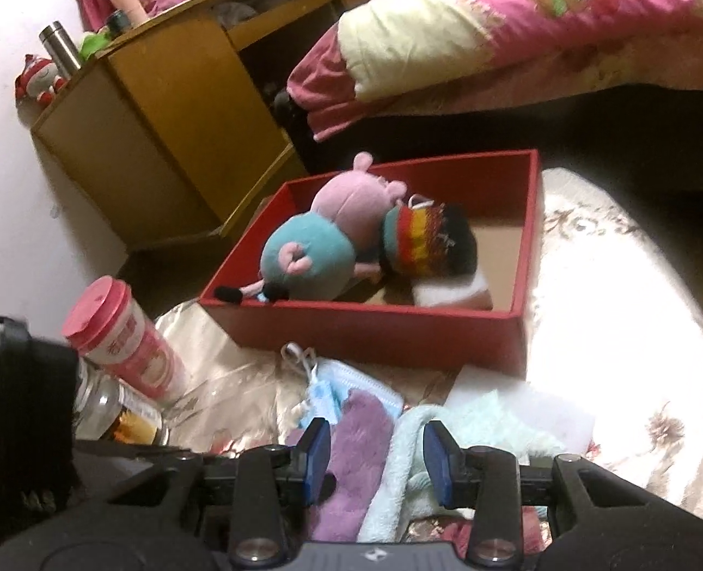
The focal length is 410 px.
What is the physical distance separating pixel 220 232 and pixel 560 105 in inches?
28.94

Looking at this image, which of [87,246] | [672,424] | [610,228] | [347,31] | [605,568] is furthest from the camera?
[87,246]

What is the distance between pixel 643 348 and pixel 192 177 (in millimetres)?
857

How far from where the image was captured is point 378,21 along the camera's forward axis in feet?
1.430

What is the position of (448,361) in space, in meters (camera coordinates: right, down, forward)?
(0.068, 0.053, 0.275)

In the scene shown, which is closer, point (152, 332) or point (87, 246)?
point (152, 332)

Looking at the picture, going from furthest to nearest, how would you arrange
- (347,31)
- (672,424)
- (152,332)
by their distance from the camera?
(347,31) > (152,332) > (672,424)

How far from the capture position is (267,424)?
0.317 metres

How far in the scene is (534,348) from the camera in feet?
0.876

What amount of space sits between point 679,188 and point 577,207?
0.824 ft

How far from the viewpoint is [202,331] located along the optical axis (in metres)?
0.439

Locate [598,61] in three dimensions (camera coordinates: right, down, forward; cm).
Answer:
(27.3, -27.0, 35.1)

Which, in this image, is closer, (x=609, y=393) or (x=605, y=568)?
(x=605, y=568)

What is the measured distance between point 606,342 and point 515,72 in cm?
32.7

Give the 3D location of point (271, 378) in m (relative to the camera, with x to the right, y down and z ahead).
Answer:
(-0.071, 0.081, 0.350)

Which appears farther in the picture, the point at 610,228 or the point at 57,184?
the point at 57,184

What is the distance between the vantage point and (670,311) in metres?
0.234

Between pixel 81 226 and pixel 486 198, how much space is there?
1.107 metres

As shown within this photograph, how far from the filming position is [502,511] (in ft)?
0.203

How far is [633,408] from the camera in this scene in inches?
8.11

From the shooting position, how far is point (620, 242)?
0.294 meters

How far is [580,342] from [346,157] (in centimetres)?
42.0

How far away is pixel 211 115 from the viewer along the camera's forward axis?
0.851m
